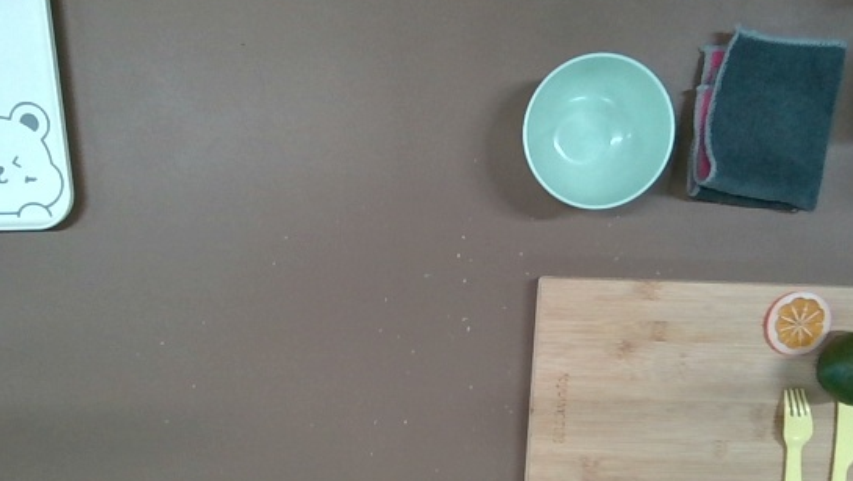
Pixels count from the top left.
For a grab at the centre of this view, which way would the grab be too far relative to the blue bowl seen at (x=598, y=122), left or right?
Left
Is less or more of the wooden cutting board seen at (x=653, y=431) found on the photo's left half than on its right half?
Less
